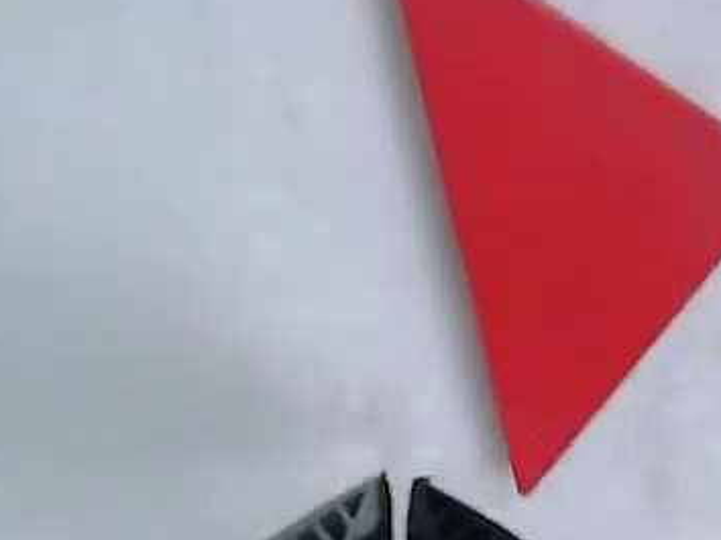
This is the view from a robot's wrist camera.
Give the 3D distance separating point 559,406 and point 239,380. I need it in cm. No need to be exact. Approximately 6 centimetres.
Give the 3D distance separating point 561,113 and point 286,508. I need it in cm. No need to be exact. Approximately 9 centimetres.
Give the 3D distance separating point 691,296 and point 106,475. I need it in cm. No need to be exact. Approximately 11 centimetres.
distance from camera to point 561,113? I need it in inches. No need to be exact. Approximately 5 inches.
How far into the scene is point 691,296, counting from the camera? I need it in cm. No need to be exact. Approximately 14 centimetres.
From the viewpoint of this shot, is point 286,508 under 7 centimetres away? No.
